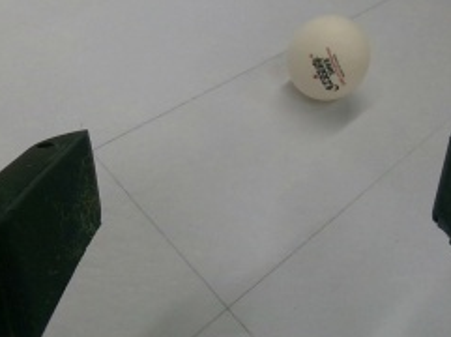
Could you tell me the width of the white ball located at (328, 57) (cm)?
4
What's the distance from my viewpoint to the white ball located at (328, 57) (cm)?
18
